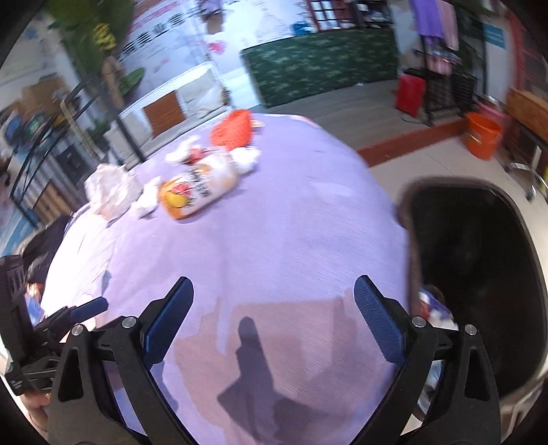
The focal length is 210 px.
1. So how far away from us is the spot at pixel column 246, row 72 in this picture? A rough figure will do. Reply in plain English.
Judging by eye, the spot at pixel column 246, row 72 is 2081 mm from the camera.
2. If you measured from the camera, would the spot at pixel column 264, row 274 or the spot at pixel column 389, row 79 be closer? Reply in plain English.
Between the spot at pixel column 389, row 79 and the spot at pixel column 264, row 274, the nearer to the camera turns out to be the spot at pixel column 264, row 274.
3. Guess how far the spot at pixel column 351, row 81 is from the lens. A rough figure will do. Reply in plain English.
The camera is separated from the spot at pixel column 351, row 81 by 1926 mm.
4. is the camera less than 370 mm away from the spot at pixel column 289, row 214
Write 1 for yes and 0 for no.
1
